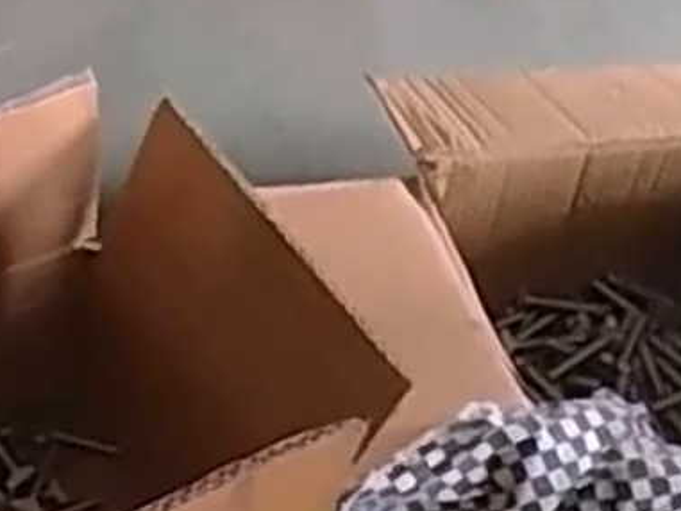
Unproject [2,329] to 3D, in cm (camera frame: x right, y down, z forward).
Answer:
(-19.4, 4.2, 75.2)

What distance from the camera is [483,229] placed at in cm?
88.8

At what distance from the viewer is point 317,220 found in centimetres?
78.2

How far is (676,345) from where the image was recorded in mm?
927

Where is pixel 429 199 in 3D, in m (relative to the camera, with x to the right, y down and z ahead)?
(0.051, -0.032, 0.804)

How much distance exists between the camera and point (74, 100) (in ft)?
2.177

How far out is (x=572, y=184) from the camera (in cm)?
88.2

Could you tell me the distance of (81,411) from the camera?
818mm

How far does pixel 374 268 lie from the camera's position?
76.2 cm

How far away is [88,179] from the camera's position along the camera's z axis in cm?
70.3

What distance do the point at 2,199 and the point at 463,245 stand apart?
1.098 ft

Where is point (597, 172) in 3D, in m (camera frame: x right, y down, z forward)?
(0.160, -0.051, 0.881)

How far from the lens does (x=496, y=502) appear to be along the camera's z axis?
645 mm
